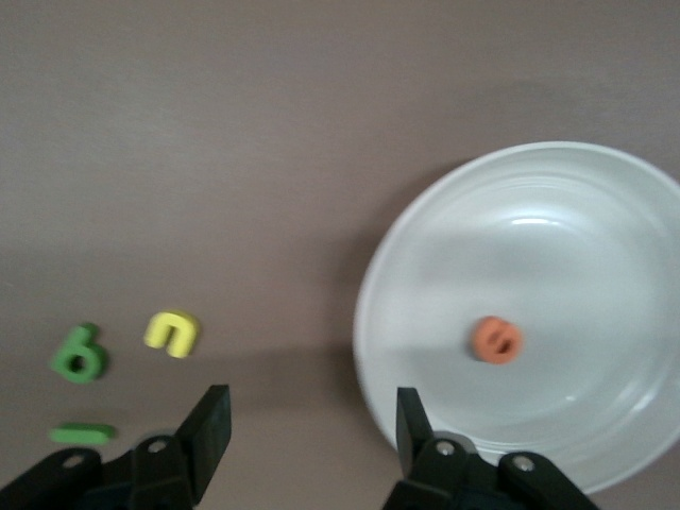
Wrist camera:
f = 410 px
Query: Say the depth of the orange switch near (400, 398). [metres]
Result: Orange switch not found
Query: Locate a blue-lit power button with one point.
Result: Not in frame
Query: Distance of the beige plate near (595, 190) from the gripper fingertips, in metres?
Result: 0.18
